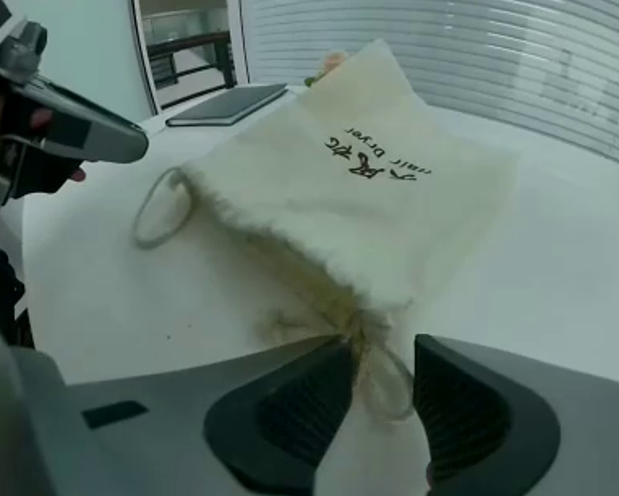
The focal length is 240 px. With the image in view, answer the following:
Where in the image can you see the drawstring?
(386,391)

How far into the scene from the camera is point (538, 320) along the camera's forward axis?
0.10 m

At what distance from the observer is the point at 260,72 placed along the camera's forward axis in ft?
1.98

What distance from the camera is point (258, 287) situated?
15.2 centimetres

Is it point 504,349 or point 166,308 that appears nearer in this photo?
point 504,349

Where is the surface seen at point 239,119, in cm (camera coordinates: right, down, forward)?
(-12.4, -20.4, 37.5)

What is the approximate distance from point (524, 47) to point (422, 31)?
192 mm

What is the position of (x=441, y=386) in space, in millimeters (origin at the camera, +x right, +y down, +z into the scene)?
(46, 54, 77)

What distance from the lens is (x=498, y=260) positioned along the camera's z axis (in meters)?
0.14

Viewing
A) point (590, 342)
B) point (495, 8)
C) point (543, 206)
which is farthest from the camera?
point (495, 8)

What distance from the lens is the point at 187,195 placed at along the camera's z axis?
23.3 centimetres

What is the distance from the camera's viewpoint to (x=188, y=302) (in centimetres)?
15.2

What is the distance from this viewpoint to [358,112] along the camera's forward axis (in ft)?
0.84

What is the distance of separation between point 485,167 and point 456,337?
0.20 m

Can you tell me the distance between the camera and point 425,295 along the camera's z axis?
132mm

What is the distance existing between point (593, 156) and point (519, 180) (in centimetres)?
25.9

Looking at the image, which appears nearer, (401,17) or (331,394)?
(331,394)

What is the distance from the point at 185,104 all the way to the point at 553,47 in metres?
0.75
